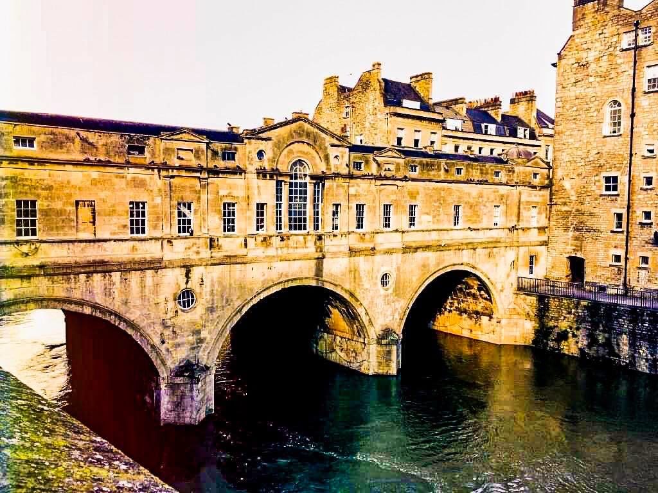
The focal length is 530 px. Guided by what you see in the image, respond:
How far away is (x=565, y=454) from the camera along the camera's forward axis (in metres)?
19.0

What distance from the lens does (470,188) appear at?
30.3 metres

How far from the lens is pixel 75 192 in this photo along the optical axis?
1762 cm

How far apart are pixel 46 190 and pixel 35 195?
353mm

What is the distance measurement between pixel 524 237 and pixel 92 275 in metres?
25.4

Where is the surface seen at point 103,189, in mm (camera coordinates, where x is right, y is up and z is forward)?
(-7767, 1983, 18172)

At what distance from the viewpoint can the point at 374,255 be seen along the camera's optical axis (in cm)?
2594

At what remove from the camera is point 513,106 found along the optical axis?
5203 cm

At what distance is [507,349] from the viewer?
103 ft

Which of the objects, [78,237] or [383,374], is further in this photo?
[383,374]

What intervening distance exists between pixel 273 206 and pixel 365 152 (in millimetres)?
6133

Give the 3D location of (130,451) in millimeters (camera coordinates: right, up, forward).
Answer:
(-7078, -7330, 18812)

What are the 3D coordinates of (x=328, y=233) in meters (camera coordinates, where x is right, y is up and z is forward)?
(-0.01, 0.58, 24.28)

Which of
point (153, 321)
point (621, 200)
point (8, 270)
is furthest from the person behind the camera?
point (621, 200)

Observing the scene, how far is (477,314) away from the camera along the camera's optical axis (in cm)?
3341

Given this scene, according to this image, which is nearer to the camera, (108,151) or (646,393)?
(108,151)

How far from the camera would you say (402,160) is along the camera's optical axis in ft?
88.6

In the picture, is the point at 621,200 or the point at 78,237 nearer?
the point at 78,237

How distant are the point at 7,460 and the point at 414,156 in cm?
2533

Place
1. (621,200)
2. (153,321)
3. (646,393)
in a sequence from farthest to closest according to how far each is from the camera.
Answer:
(621,200), (646,393), (153,321)

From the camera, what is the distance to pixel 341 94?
42250mm

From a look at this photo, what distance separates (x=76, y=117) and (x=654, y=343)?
1105 inches

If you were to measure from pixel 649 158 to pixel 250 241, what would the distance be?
74.7 feet
